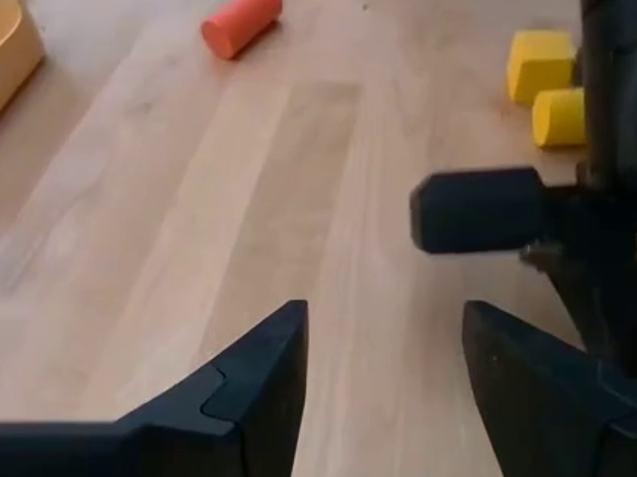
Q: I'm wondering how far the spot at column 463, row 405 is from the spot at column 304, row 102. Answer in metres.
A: 0.214 metres
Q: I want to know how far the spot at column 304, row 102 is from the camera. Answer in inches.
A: 12.8 inches
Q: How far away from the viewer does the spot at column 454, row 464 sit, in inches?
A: 7.3 inches
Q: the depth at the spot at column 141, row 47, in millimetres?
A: 386 millimetres
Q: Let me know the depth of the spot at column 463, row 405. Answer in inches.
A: 7.8 inches
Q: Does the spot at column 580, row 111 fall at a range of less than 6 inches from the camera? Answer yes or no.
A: no
